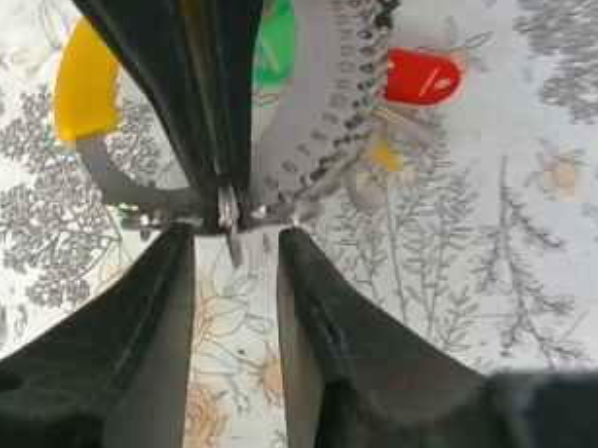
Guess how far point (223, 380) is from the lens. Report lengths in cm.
Estimated at 29.1 cm.

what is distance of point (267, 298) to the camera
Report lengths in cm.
About 28.9 cm.

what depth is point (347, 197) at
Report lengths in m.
That's 0.288 m.

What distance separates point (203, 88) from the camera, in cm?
Looks like 15.4 cm.

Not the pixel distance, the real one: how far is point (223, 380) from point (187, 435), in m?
Estimated: 0.024 m.

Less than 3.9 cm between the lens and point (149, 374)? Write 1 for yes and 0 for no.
0

